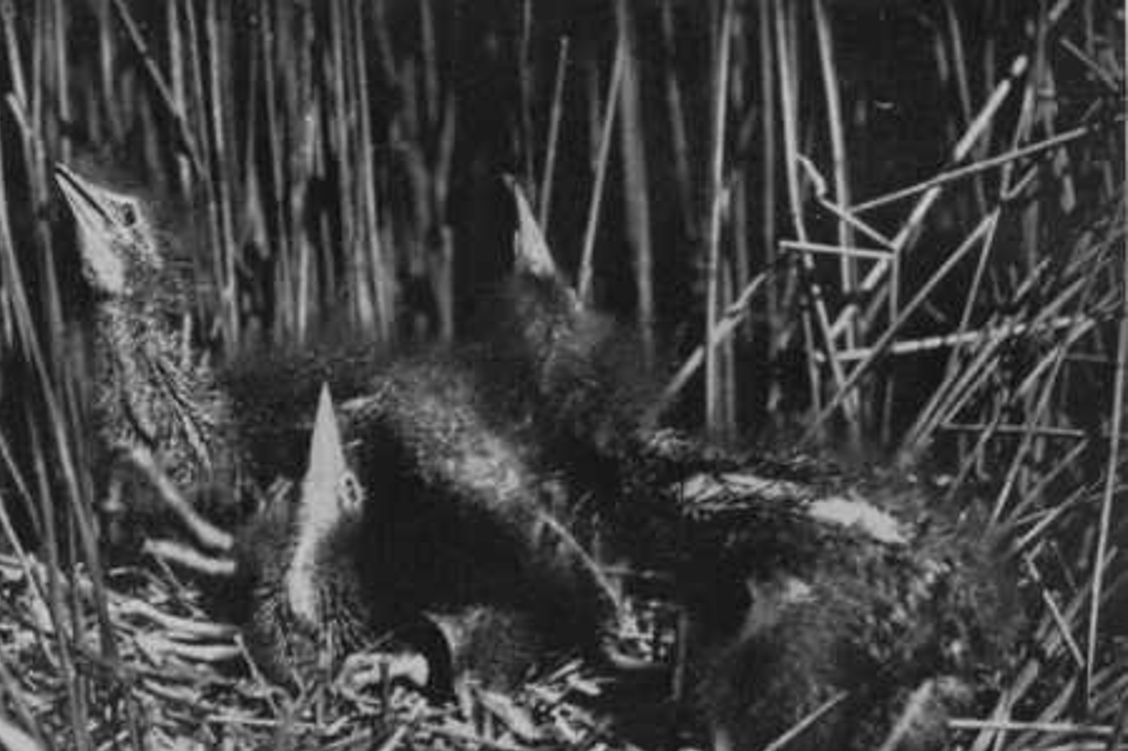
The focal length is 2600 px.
### What distance separates the broken reed stalk seen at (599, 174) from the camera, in centimeters? No need to be exact.
117

### What is the depth value of pixel (224, 410), in centimeters? No need to be exact.
116

### How much distance separates the camera from pixel (958, 126), in centimeters? No need to be exact.
120

### Estimate depth: pixel (511, 420). (Unit: centimeters) No need to be exact.
111

### Work out how far pixel (747, 149) is from the camera's viewpoint. (Unit: centimeters) No need to be exact.
120

